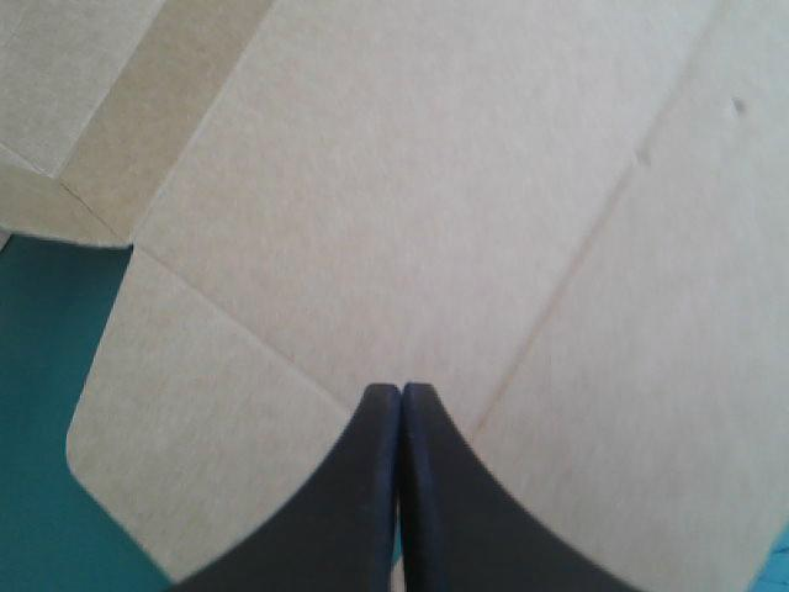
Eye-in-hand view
### What's the depth to the flat lid at (408, 199)? Roughly is fine.
around 27 cm

